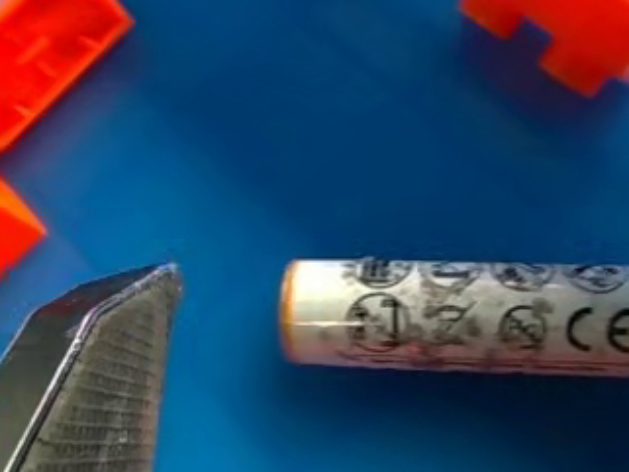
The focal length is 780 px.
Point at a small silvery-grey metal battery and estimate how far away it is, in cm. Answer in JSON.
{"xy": [479, 314], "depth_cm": 10.5}
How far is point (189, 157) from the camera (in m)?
0.138
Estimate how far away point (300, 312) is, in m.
0.108
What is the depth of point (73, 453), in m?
0.067
